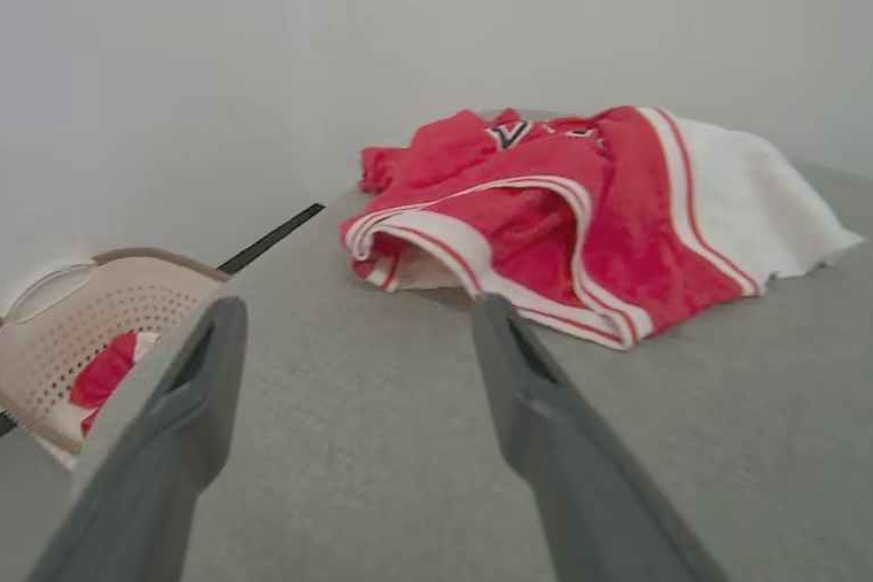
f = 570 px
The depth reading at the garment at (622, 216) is 0.309 meters.
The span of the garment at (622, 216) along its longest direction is 0.284 meters.
